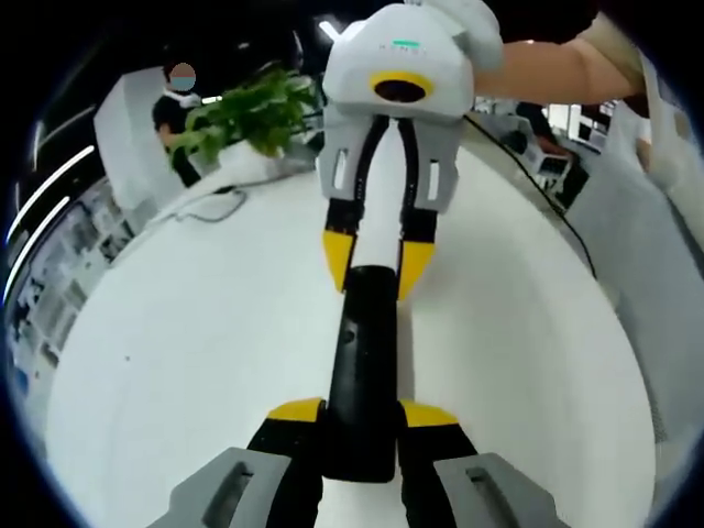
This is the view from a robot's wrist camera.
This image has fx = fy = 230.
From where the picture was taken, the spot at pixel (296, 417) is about 83mm away.
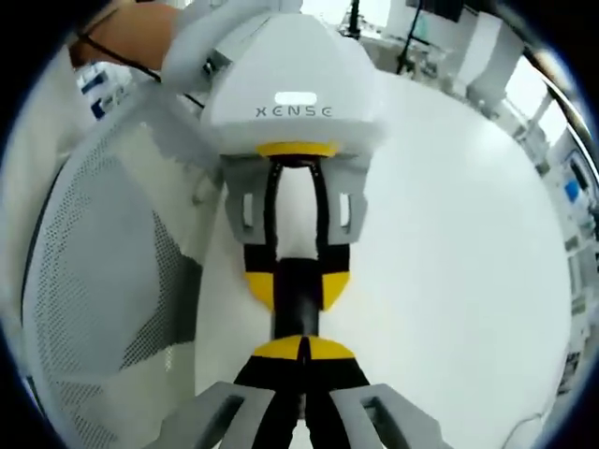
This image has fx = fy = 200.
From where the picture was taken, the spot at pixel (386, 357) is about 169mm away.
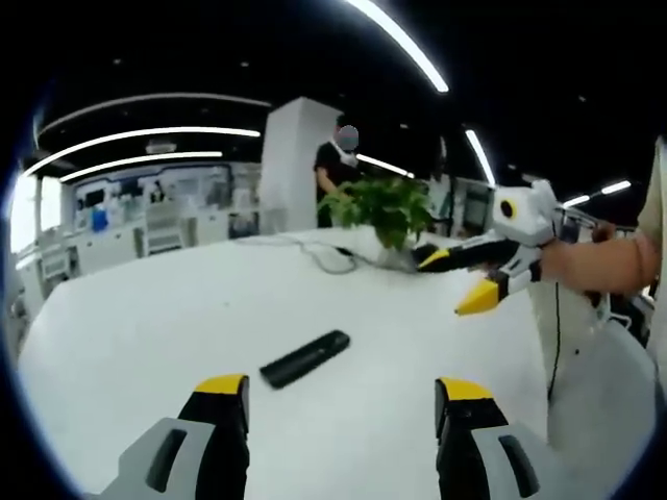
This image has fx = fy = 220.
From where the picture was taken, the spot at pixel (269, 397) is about 220mm away.
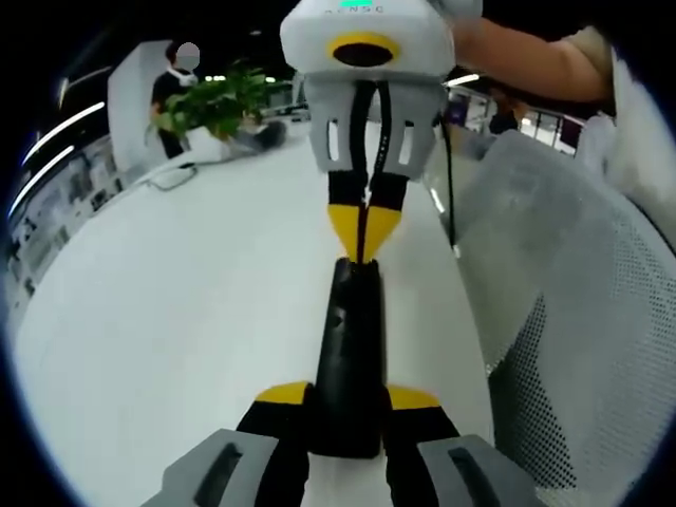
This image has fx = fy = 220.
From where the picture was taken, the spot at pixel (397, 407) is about 74mm away.
